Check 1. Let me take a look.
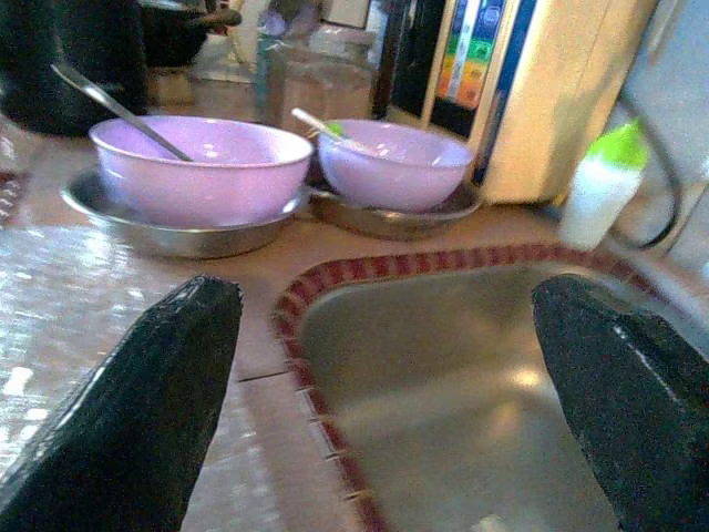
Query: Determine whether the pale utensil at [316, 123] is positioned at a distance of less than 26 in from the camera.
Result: yes
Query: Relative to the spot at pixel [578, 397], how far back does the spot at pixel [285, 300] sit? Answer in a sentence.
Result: Along the depth axis, the spot at pixel [285, 300] lies beyond the spot at pixel [578, 397] by 7.6 in.
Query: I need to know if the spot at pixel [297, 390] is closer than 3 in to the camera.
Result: no
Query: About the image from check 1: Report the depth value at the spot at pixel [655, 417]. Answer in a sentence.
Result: In camera coordinates, the spot at pixel [655, 417] has a depth of 2.5 in.
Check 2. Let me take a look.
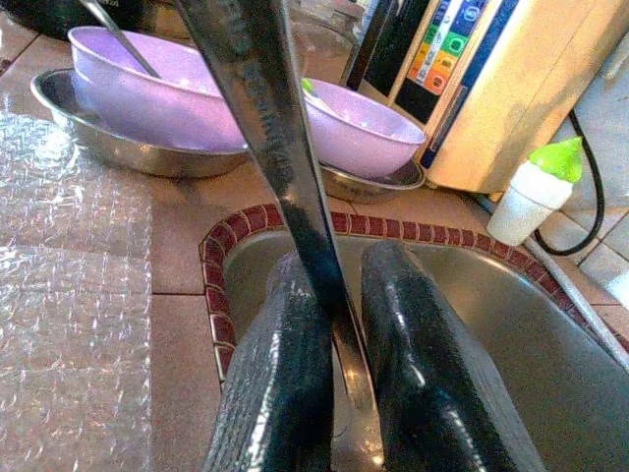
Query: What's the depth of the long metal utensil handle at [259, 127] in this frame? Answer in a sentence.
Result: The picture puts the long metal utensil handle at [259, 127] at a depth of 2.1 in.
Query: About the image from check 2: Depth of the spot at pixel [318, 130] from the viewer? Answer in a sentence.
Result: Judging by eye, the spot at pixel [318, 130] is 13.5 in from the camera.
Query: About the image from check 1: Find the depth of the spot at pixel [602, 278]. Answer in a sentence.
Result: Judging by eye, the spot at pixel [602, 278] is 15.7 in from the camera.
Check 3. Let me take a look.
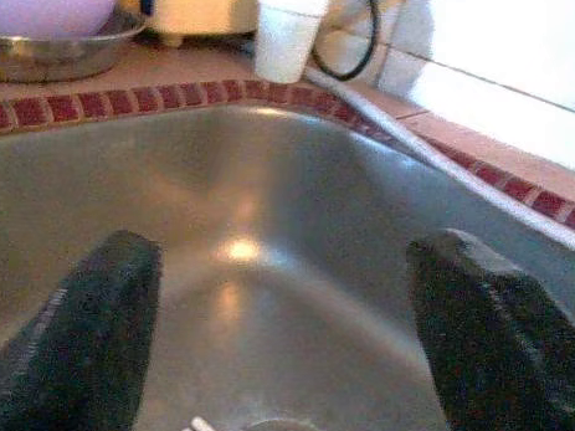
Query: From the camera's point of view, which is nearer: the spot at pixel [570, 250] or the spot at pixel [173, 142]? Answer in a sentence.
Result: Looking at the spot at pixel [570, 250] and the spot at pixel [173, 142], what sits nearer the lens is the spot at pixel [570, 250].
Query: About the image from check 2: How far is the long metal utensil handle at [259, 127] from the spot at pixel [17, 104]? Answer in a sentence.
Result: The direct distance between the long metal utensil handle at [259, 127] and the spot at pixel [17, 104] works out to 13.1 in.
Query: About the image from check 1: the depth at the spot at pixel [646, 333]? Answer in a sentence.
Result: The camera is separated from the spot at pixel [646, 333] by 2.7 in.
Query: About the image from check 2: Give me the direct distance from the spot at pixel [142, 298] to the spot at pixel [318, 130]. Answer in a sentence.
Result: The actual distance between the spot at pixel [142, 298] and the spot at pixel [318, 130] is close to 8.5 in.
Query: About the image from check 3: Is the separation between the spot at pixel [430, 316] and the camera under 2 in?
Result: no
